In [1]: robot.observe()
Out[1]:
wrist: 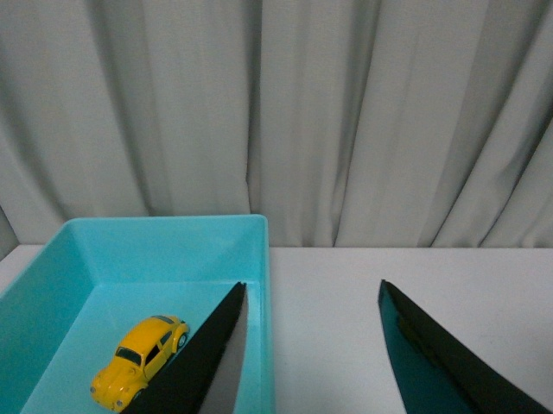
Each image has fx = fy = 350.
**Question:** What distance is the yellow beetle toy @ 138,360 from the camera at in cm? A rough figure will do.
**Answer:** ~32 cm

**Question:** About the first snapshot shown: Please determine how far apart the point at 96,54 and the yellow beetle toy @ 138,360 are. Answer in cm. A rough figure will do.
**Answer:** ~31 cm

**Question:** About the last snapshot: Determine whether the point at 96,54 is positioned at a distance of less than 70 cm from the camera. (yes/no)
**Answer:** Yes

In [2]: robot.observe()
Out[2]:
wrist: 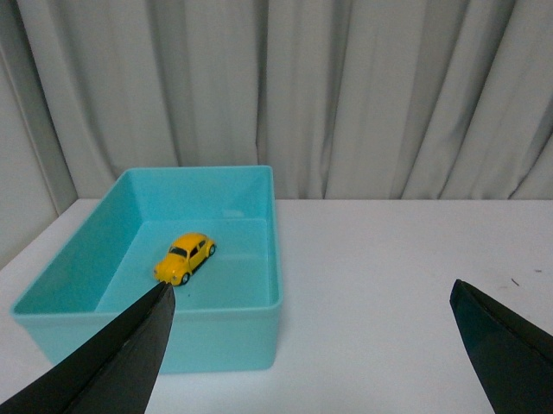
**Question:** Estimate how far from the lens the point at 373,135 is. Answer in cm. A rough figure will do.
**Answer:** ~60 cm

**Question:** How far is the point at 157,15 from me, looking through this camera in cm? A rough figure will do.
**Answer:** ~52 cm

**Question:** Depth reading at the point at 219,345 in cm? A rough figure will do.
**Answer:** ~33 cm

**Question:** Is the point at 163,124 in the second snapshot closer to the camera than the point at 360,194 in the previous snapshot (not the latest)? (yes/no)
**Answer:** No

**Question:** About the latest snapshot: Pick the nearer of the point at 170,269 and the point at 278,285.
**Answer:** The point at 278,285

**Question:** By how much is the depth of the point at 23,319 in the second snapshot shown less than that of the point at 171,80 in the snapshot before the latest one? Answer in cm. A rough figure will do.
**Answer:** 9 cm

